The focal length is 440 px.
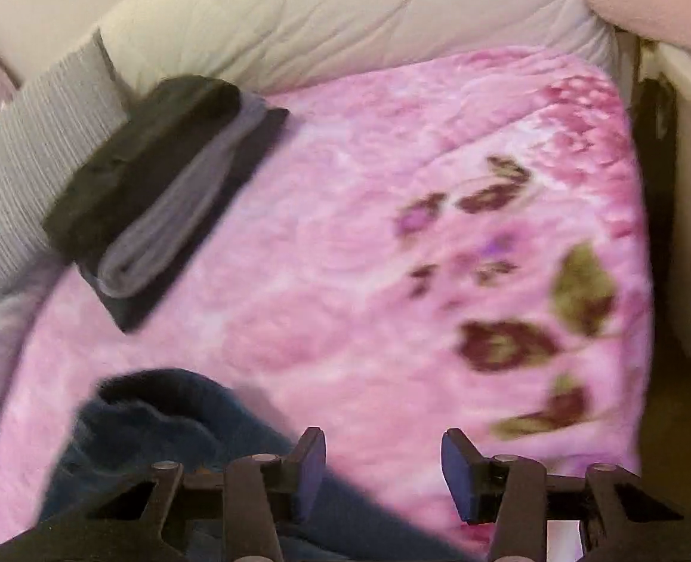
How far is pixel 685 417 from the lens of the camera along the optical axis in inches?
21.34

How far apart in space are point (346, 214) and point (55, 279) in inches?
26.28

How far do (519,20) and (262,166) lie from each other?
0.344 m

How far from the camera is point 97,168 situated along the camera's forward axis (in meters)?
0.491

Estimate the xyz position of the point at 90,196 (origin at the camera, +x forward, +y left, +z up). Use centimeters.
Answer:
(45.7, 29.3, 10.3)

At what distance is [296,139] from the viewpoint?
0.487 meters

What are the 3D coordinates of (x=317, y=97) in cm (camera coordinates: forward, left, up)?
(52.2, 3.7, 22.4)

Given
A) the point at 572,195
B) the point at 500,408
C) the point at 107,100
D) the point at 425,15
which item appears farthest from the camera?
the point at 107,100

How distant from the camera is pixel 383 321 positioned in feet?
0.969

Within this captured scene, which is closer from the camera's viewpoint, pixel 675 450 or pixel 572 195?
pixel 572 195

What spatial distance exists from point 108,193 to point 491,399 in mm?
439

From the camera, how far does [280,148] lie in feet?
1.620

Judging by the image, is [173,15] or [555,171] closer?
[555,171]

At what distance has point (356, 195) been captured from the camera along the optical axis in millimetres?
380

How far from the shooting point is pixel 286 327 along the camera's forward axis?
33.7cm

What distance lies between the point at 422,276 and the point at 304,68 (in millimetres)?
410

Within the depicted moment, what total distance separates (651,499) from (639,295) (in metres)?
0.235

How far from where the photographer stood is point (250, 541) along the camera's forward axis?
6.1 centimetres

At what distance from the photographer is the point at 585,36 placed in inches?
16.78

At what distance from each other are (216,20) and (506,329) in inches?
23.22

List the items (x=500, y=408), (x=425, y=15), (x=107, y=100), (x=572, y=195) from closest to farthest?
1. (x=500, y=408)
2. (x=572, y=195)
3. (x=425, y=15)
4. (x=107, y=100)

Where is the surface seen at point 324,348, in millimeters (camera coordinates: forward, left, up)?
(308, 15, -46)

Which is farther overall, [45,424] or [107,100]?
[107,100]
